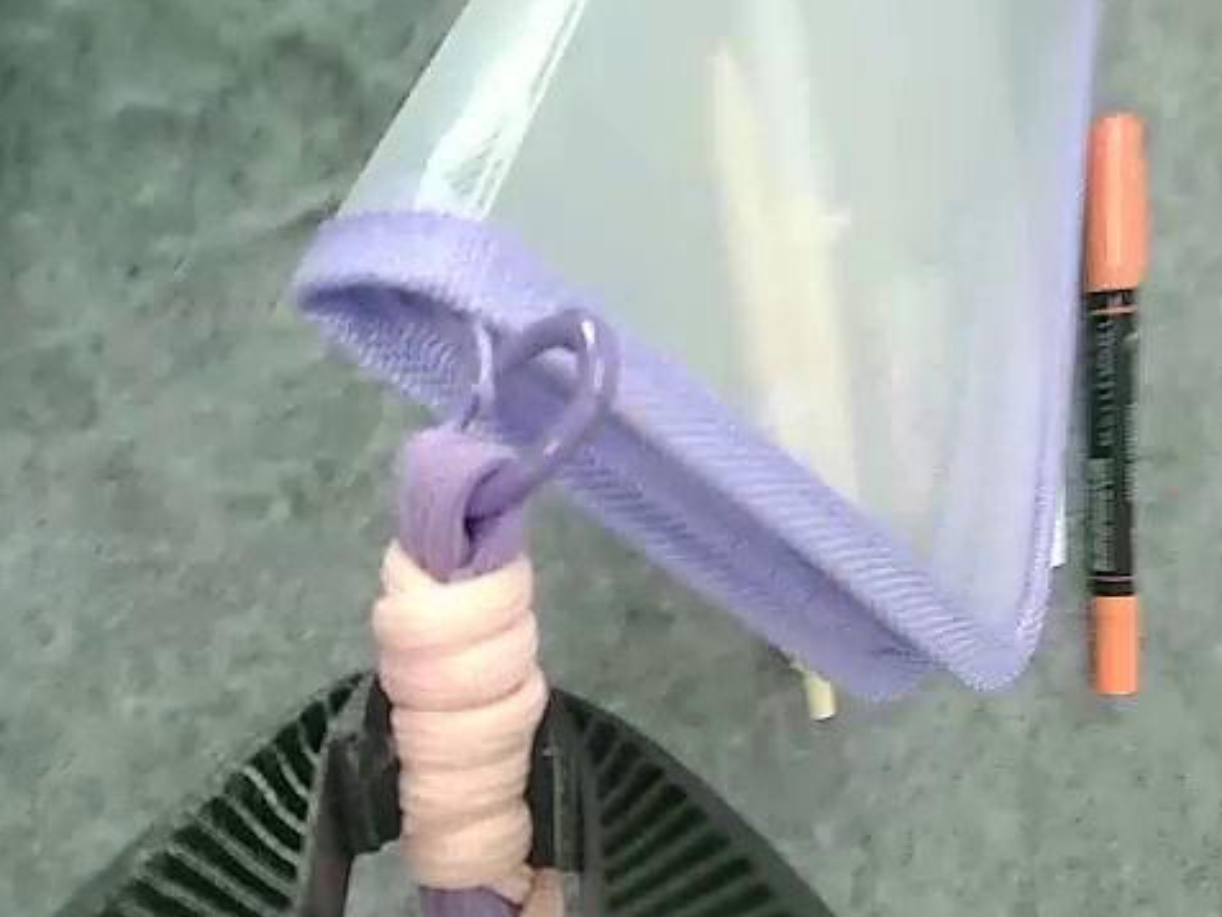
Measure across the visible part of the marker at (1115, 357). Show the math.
Physical size ≈ 14.2 cm
Opposite edges: (1115, 116), (1115, 692)
Size in pixels = 692 − 116 = 576 px
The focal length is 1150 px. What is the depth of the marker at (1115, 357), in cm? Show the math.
Distance from the camera = focal length × physical size ÷ size in pixels = 1150 × 14.2 ÷ 576 = 28.4 cm
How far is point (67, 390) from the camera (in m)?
0.21
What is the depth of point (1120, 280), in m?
0.28
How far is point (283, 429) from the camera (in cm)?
22.1
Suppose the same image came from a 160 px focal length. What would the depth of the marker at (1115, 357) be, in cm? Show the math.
Distance from the camera = focal length × physical size ÷ size in pixels = 160 × 14.2 ÷ 576 = 3.9 cm
